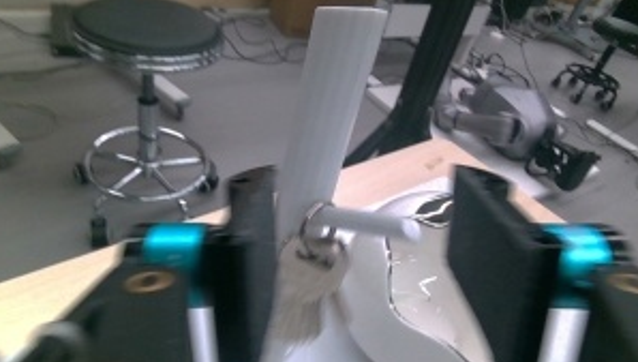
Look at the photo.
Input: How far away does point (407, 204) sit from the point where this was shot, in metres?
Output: 0.304 m
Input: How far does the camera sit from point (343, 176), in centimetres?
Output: 54.7 cm
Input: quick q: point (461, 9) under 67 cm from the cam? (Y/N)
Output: N
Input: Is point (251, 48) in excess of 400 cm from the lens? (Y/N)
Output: N
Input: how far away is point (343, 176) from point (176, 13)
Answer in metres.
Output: 0.737 m
